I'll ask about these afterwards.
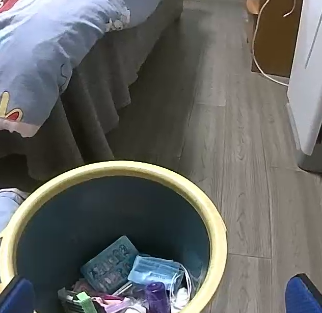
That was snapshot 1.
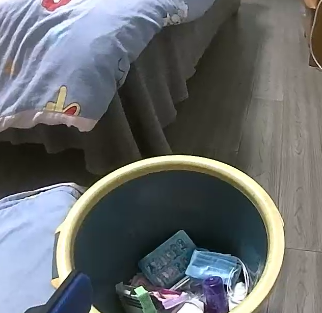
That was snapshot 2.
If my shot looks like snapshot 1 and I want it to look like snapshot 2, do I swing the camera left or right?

left

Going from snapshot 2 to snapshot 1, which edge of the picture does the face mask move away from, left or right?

right

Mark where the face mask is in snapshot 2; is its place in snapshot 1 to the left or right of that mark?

left

